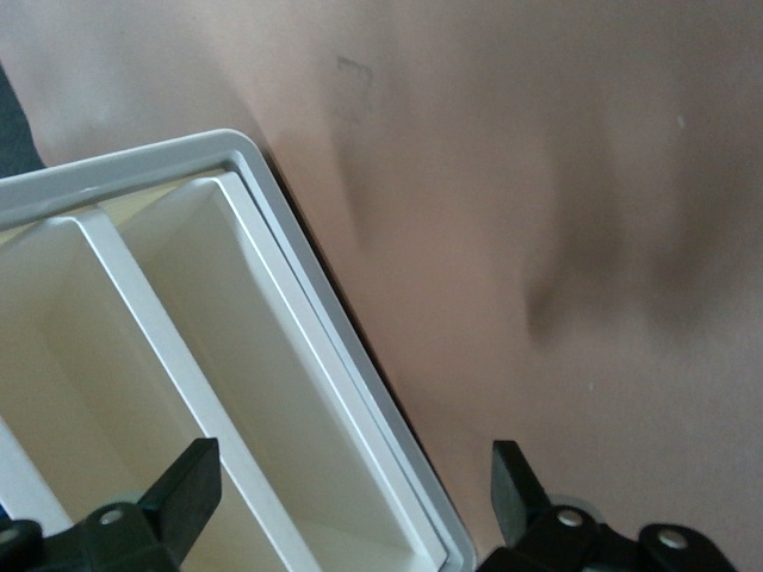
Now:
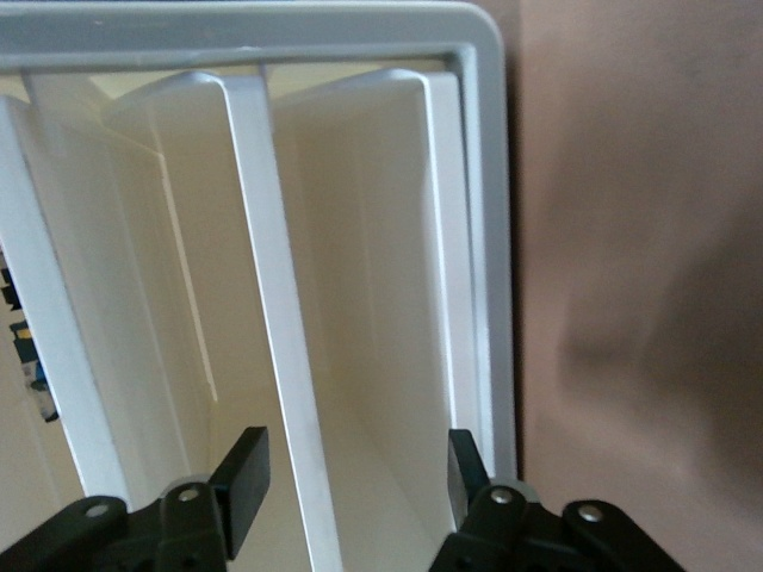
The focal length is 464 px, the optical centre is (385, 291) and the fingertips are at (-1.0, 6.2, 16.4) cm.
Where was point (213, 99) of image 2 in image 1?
[71, 232]
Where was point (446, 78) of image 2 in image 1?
[230, 175]
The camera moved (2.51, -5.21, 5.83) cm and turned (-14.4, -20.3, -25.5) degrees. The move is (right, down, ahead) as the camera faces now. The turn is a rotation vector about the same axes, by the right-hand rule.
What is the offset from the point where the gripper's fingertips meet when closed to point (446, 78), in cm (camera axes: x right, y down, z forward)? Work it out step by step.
Match in image 1: (230, 175)
Lens distortion: small
Without the rotation = (230, 175) rotated by (14.4, 20.3, 25.5) degrees = (484, 24)
Shift in y = 24 − 78 = -54 px
Pixels from centre = 24 − 291 = -267 px
Depth = (focal length × move down − pixels from centre × move ahead) / shift = (464 × (-5.21) − (-267) × 5.83) / (-54) = (-2417.44 − (-1556.61)) / (-54) = -860.83 / (-54) = 15.9 cm
Right of the camera = (x − centre x) × depth / focal length = (446 − 385) × 15.9 / 464 = 2.1 cm
Down from the camera = (y − centre y) × depth / focal length = (78 − 291) × 15.9 / 464 = -7.3 cm
Offset = (right, down, depth) − fingertips = (2.1, -7.3, 15.9) − (-1.0, 6.2, 16.4) = (3.1, -13.5, -0.5) cm
Would closing now pinch that exact spot? no
